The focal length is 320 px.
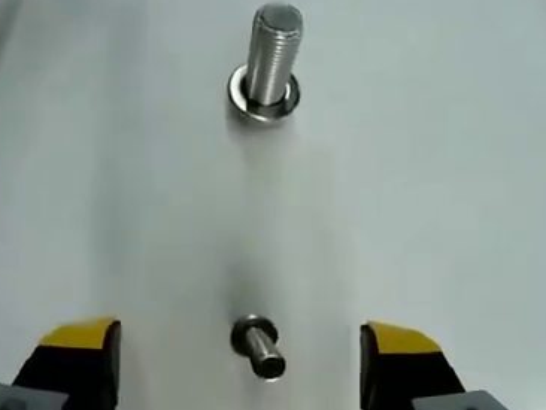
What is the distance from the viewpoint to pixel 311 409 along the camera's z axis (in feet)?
0.440

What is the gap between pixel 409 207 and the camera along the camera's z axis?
166 millimetres

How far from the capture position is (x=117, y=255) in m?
0.137

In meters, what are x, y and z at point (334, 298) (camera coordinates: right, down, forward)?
(0.031, 0.046, 0.148)

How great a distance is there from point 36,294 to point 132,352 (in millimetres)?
59

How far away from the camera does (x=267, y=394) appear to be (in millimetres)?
133

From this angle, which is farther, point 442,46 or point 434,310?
point 442,46

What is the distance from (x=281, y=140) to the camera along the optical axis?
6.39 inches

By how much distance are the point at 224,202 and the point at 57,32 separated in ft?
0.570

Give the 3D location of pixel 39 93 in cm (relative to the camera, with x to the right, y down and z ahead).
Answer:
(-14.3, -6.9, 14.8)

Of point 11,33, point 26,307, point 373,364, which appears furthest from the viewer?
point 11,33

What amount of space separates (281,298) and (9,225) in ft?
0.495

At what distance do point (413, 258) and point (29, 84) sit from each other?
25.6cm

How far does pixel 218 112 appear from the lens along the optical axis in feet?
0.528

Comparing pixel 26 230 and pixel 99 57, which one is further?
pixel 99 57

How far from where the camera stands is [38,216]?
0.133 meters

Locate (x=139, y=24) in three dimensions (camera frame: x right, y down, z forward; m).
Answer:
(-0.084, -0.118, 0.168)

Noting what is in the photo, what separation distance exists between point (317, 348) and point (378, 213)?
7.5cm

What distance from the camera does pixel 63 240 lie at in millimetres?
134

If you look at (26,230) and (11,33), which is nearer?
(26,230)

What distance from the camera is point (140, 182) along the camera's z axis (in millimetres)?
146

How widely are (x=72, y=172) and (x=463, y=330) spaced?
240 millimetres

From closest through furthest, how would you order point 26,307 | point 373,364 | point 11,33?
1. point 373,364
2. point 26,307
3. point 11,33
